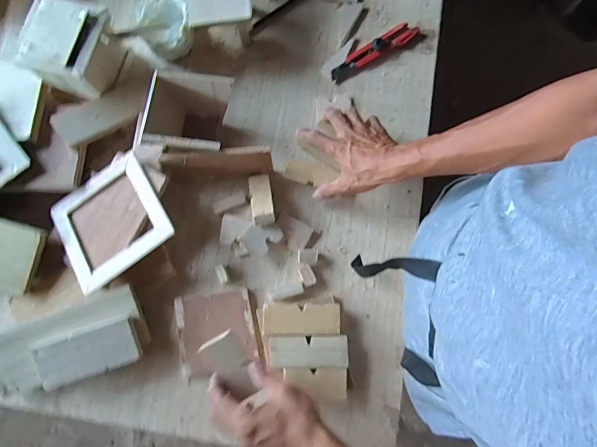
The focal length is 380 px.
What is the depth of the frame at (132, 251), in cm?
55.1
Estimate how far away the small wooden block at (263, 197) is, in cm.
58.1
